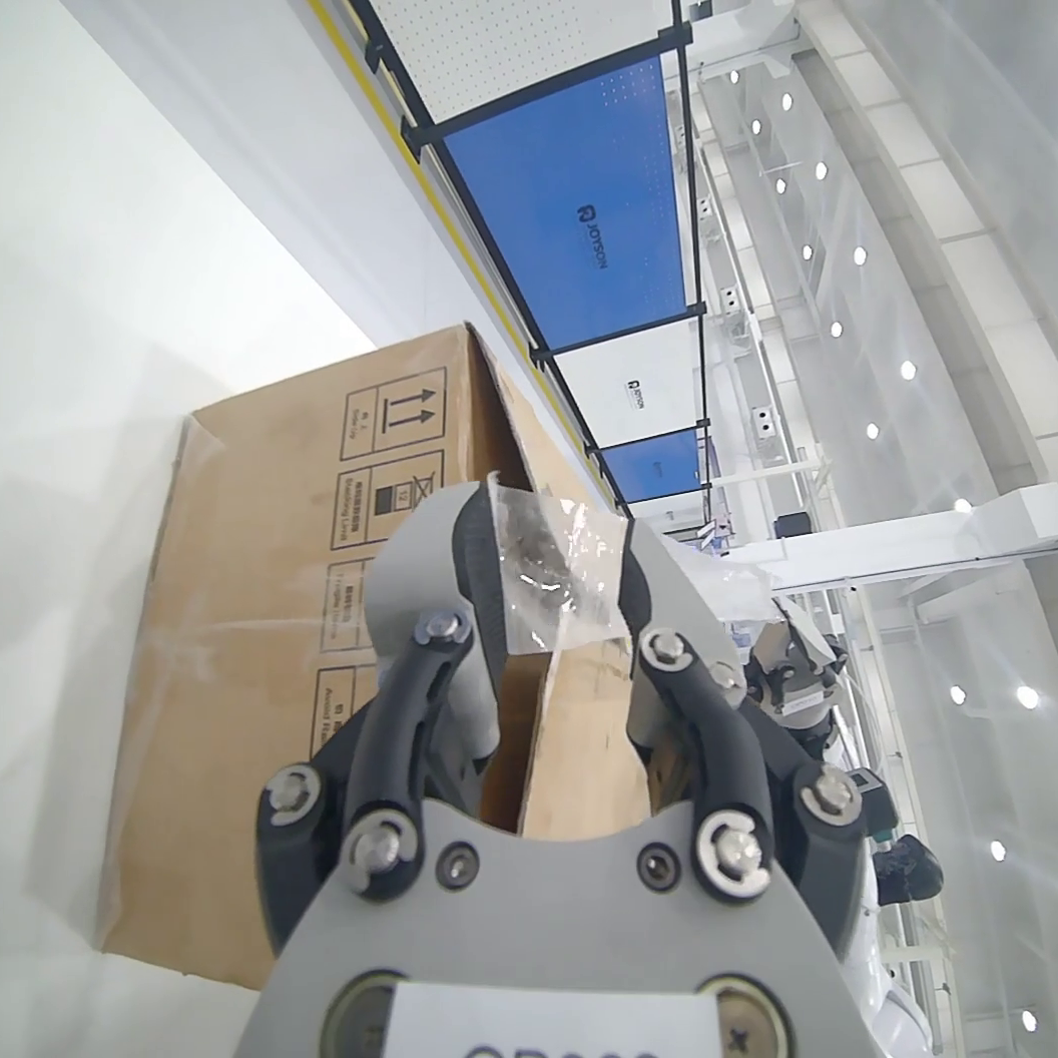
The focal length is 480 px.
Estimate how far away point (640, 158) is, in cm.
214.9
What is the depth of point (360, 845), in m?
0.06
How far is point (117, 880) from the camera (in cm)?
16.0
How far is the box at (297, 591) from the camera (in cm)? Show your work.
Real span ≈ 25.4 cm
Edge pixels: (103, 888), (469, 330)
Apparent span = sqrt((469 - 103)^2 + (888 - 330)^2) = 667 px
Depth = focal length * real span / apparent span = 480 * 25.4 / 667 = 18.3 cm
